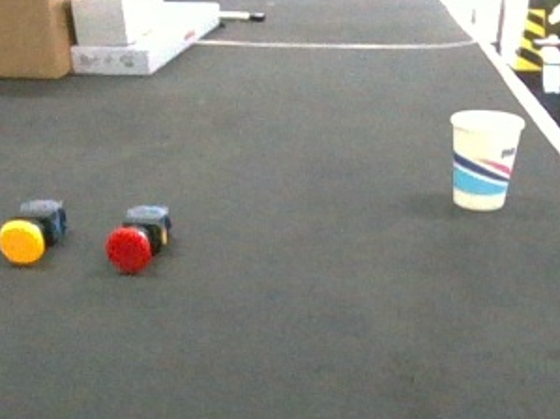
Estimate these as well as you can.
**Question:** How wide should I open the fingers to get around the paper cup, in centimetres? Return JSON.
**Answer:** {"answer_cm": 5.9}

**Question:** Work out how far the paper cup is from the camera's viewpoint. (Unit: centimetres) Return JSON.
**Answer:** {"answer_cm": 75.7}

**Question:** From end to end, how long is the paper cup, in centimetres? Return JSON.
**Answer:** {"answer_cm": 10.2}

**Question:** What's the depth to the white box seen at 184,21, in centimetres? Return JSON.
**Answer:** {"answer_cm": 153.9}

